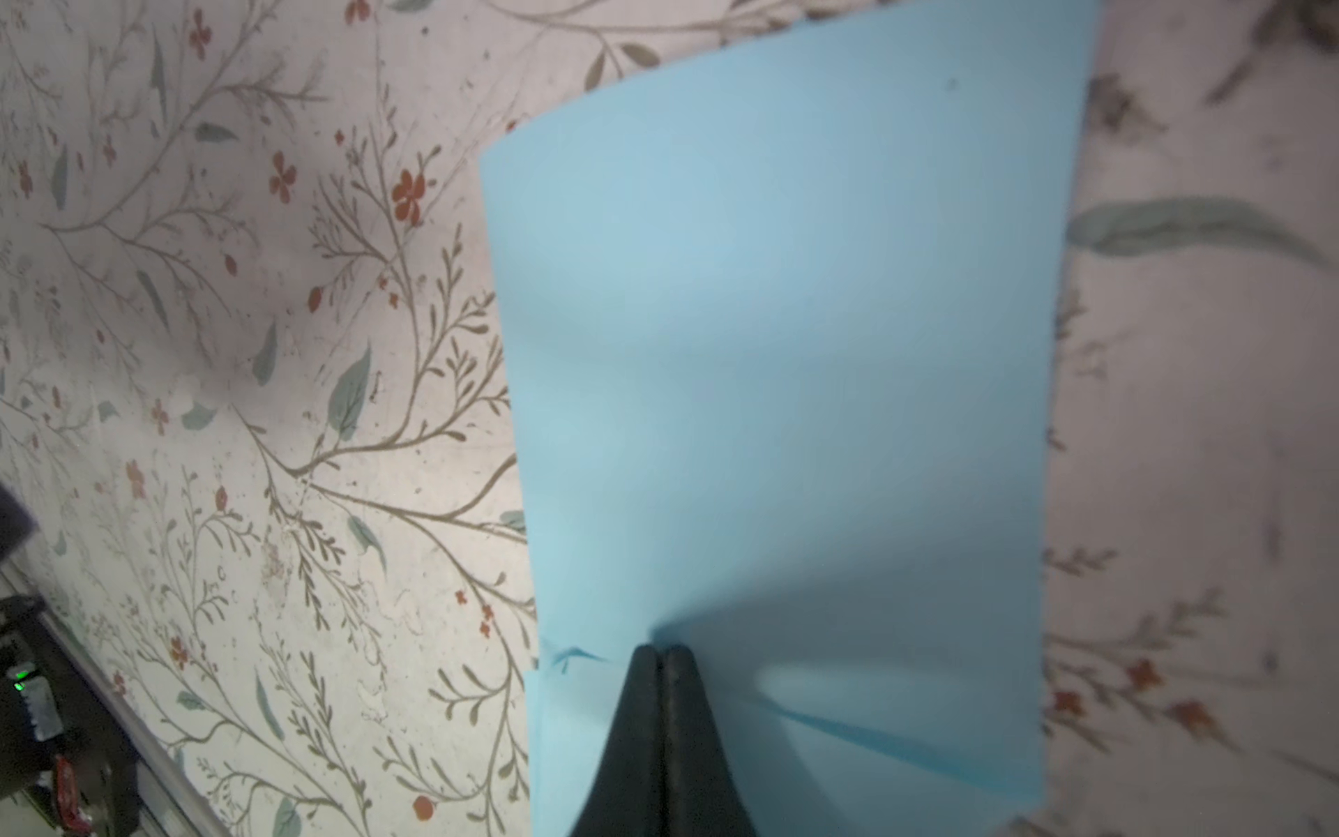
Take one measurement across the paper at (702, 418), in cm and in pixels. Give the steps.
Actual size ≈ 9.9 cm
Edges: (514, 418), (1047, 418)
Apparent size = 1047 - 514 = 533 px
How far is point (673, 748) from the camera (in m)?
0.07
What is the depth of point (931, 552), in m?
0.07
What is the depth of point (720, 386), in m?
0.09
